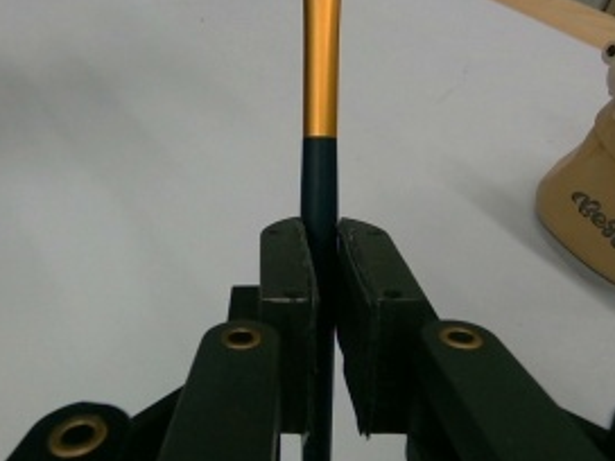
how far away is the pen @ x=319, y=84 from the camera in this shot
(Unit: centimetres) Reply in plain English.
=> The pen @ x=319, y=84 lies at roughly 8.5 cm from the camera.
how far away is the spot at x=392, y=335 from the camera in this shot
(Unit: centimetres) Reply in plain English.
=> The spot at x=392, y=335 lies at roughly 7.4 cm from the camera.
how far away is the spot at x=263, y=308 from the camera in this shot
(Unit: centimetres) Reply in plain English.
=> The spot at x=263, y=308 lies at roughly 7.2 cm from the camera.
